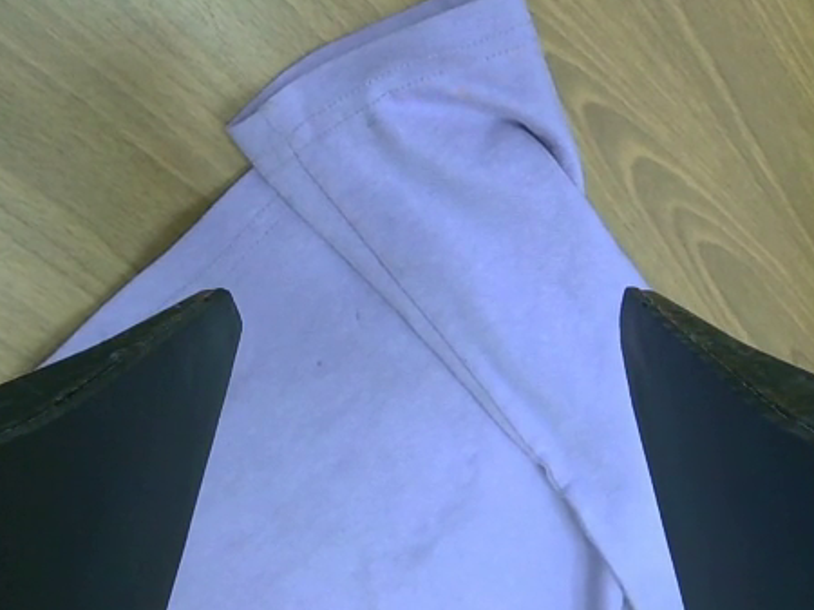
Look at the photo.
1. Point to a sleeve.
<433, 163>
